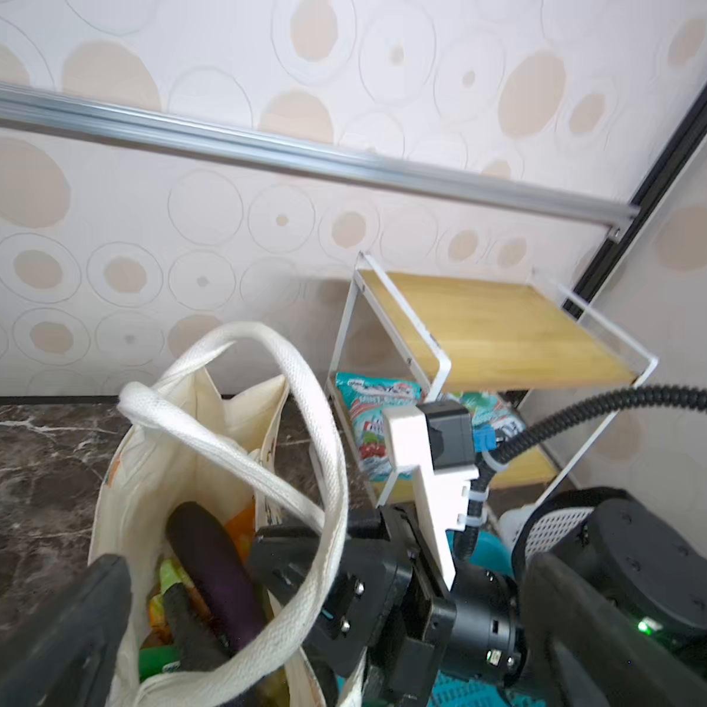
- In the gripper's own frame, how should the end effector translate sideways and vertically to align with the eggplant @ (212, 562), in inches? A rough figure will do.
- 4 inches left; 10 inches down.
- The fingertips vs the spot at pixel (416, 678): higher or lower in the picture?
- Higher.
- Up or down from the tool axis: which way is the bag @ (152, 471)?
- Down.
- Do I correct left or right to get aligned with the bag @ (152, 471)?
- Left.
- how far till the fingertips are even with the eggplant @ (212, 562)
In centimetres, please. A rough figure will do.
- 19 centimetres.
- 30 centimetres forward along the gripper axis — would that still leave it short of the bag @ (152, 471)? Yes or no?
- No.
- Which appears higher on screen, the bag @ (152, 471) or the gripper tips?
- The bag @ (152, 471).
